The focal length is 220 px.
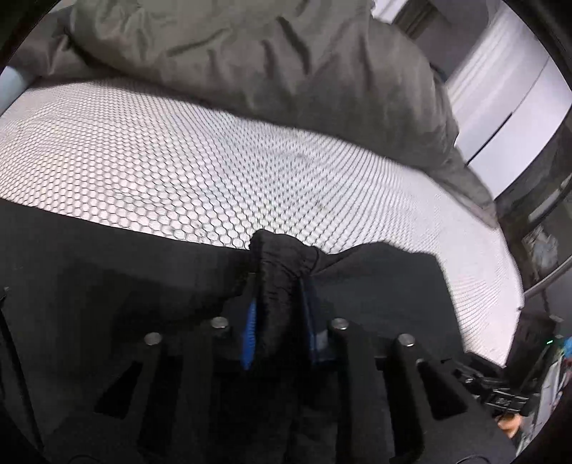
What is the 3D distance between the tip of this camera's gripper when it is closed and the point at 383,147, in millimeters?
426

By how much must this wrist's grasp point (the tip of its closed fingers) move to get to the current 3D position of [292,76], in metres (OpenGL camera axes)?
(0.020, 0.275, -0.167)

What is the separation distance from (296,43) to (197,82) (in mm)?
177

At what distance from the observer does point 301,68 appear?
0.291 m

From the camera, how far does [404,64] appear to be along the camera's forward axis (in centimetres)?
30.9

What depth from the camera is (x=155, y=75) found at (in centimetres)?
26.0

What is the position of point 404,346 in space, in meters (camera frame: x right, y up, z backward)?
(0.047, -0.046, -0.066)

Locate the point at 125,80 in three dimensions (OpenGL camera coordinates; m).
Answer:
(-0.258, 0.243, -0.239)

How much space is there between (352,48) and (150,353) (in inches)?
17.66

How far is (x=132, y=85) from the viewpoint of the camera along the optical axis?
238 millimetres

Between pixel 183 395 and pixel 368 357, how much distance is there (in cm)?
6.0

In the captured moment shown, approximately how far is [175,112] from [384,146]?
0.406 metres

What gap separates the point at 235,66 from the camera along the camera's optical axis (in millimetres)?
278

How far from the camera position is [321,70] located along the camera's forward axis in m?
0.294

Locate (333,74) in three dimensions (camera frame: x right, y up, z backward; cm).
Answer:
(8.7, 25.2, -29.9)

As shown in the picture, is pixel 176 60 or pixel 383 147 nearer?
pixel 176 60

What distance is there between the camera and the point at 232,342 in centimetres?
7.2

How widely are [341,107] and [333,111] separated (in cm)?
1.7

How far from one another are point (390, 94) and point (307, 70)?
163mm

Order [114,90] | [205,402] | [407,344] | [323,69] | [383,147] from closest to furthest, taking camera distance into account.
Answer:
1. [205,402]
2. [407,344]
3. [114,90]
4. [323,69]
5. [383,147]

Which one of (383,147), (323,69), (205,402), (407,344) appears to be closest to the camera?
(205,402)

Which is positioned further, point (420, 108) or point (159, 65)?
point (420, 108)

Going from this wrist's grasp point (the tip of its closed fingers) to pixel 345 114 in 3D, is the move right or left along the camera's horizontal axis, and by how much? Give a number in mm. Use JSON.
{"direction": "right", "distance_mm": 118}

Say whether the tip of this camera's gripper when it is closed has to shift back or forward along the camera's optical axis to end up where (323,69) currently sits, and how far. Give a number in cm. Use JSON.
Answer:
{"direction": "forward", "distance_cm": 16.3}

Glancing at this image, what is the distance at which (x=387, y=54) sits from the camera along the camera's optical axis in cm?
29.2

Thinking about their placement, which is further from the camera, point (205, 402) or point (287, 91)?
point (287, 91)

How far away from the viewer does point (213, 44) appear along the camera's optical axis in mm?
254
